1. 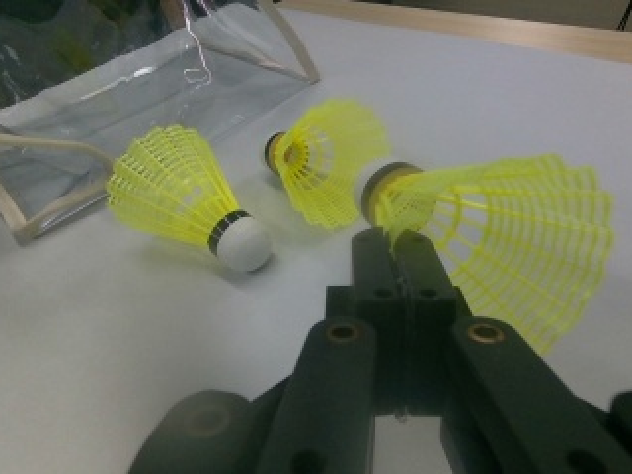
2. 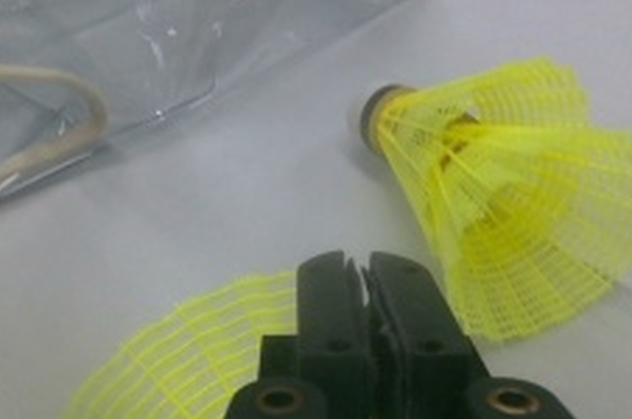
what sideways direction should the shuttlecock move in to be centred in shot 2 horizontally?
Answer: Left
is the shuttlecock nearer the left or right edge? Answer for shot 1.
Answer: Left
